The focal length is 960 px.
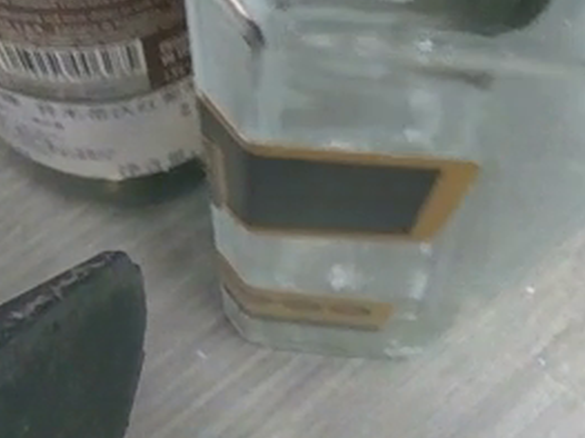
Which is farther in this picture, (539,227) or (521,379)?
(521,379)

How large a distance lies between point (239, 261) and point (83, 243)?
11.0cm

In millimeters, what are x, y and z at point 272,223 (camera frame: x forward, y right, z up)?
(152, -2, -1)

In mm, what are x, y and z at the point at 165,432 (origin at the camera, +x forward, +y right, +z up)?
(267, -32, -56)

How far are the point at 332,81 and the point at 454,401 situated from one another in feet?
0.60

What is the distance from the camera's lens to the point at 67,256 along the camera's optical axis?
0.28 metres

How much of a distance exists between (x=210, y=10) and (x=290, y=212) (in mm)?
49

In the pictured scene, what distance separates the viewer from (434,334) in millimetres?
251

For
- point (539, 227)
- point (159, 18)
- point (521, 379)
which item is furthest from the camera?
point (521, 379)

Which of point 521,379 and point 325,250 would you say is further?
point 521,379

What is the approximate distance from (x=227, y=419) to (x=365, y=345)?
4.4cm

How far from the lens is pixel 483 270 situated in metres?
0.18

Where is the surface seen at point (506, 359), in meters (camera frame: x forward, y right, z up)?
(0.276, 0.063, -0.041)

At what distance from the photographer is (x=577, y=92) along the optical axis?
10.3 cm

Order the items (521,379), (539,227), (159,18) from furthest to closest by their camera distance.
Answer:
1. (521,379)
2. (159,18)
3. (539,227)

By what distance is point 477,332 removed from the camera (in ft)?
0.91

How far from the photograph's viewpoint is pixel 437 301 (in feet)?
0.66

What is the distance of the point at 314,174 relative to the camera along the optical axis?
0.13 meters

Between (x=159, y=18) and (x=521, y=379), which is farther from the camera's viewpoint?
(x=521, y=379)

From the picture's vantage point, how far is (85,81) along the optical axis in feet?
0.63

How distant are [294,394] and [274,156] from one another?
0.510 ft

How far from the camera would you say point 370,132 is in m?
0.12

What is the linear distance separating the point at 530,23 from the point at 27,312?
0.231 feet
